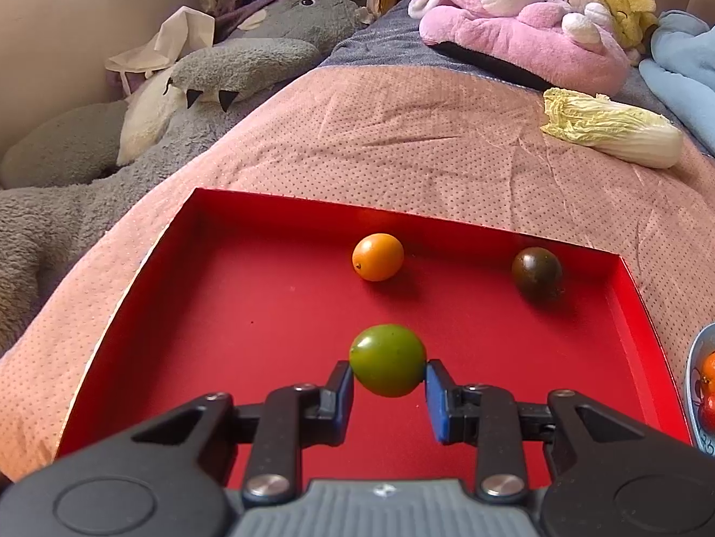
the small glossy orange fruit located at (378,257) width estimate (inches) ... 1.3
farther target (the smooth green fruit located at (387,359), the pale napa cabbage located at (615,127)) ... pale napa cabbage
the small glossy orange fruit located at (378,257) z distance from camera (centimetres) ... 25.0
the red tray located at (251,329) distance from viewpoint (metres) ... 0.227
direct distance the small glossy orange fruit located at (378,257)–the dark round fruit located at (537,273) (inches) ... 4.2
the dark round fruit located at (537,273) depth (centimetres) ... 25.8
